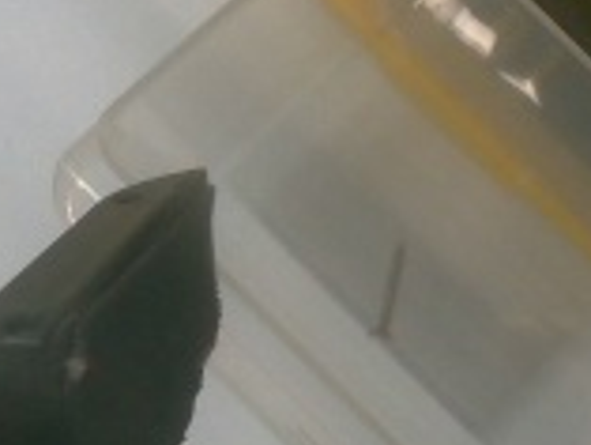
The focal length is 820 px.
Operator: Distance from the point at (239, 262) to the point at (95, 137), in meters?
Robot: 0.110 m
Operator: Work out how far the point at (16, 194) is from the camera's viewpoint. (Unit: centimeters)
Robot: 24.0 cm
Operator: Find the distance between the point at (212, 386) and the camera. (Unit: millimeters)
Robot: 233 mm
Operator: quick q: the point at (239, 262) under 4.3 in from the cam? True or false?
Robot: False
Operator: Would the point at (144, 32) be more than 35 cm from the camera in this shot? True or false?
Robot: False
